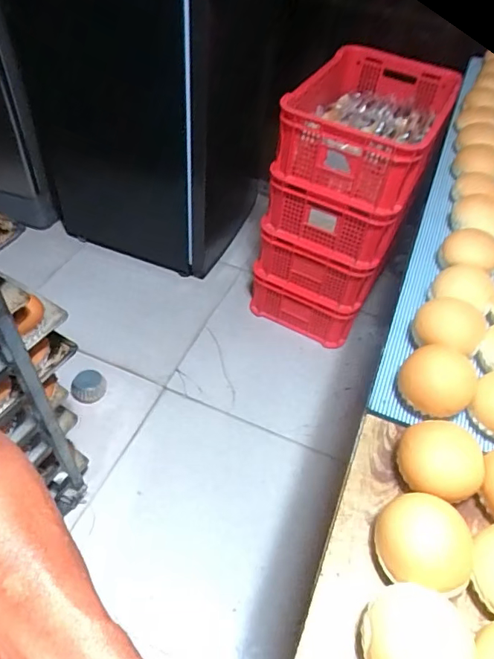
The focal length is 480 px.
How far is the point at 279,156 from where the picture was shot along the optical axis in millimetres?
1209

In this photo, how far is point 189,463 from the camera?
1.29 metres

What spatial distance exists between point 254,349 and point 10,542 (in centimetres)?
130.7

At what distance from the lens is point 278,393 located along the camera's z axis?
145.0 cm

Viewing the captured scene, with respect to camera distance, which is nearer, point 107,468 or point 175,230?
point 107,468

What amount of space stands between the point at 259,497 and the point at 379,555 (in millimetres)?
791

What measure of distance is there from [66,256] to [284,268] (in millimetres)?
846

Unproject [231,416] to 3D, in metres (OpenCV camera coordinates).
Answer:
(-0.046, 0.253, 1.400)

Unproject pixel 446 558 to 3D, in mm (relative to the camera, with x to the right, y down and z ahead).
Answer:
(191, 220, 463)

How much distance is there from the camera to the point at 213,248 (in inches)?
73.39

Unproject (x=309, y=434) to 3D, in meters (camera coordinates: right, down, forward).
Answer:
(0.177, 0.297, 1.363)

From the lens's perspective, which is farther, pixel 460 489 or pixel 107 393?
pixel 107 393

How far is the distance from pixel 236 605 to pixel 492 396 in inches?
31.77

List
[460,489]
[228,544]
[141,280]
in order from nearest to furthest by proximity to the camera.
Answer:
[460,489], [228,544], [141,280]

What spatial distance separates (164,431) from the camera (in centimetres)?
135.4

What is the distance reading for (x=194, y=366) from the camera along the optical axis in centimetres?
148.1

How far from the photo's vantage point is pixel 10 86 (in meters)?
1.41

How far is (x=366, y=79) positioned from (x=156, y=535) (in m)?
1.38

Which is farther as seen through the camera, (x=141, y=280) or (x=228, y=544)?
(x=141, y=280)

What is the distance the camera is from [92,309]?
1.61 meters

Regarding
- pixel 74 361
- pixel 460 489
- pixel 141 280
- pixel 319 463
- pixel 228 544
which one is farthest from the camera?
pixel 141 280

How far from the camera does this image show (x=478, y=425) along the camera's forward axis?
591mm

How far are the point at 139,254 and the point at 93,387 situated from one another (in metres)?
0.62
